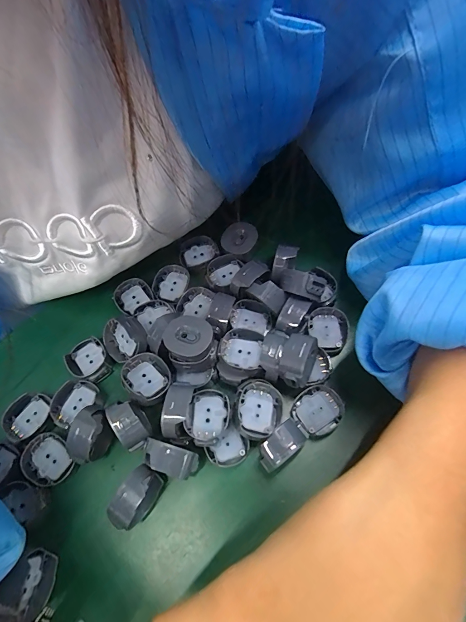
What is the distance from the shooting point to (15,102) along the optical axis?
135mm

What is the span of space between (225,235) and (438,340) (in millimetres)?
159

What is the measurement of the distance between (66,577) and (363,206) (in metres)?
0.255

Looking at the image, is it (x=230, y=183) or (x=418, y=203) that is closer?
(x=418, y=203)

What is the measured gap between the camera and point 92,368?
0.213 meters

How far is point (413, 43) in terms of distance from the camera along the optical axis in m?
0.130

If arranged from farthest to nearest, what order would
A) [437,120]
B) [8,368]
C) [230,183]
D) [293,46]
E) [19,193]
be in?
[8,368] > [230,183] > [19,193] > [437,120] > [293,46]

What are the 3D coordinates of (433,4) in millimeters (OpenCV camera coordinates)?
(74, -112, 123)

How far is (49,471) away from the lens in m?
0.188

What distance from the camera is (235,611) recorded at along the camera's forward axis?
0.093 m

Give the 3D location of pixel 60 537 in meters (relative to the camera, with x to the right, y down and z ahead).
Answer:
(-0.092, 0.121, 0.179)

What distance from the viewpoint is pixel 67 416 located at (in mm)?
200

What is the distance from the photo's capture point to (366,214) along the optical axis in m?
0.202

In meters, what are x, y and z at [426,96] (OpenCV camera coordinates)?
(0.081, -0.090, 0.140)

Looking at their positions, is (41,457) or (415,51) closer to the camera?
(415,51)

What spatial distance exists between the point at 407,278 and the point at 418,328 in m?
0.027

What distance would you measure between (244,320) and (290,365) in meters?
0.051

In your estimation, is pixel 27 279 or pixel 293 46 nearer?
pixel 293 46

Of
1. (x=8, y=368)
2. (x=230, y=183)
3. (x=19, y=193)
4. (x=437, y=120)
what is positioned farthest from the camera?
(x=8, y=368)

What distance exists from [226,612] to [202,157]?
179 mm

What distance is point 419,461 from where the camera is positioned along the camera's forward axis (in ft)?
0.319

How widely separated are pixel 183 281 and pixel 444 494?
0.607ft

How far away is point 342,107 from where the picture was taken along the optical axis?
16.6 cm
